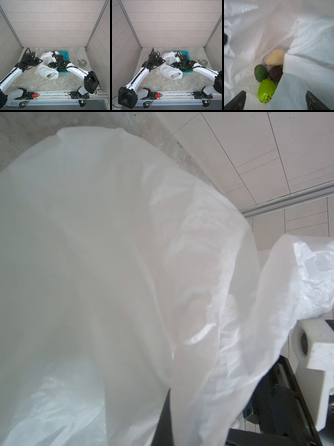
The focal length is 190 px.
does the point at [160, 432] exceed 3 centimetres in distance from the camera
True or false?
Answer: True
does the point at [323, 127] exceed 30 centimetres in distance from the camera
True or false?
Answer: True
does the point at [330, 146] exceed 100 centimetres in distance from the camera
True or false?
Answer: False
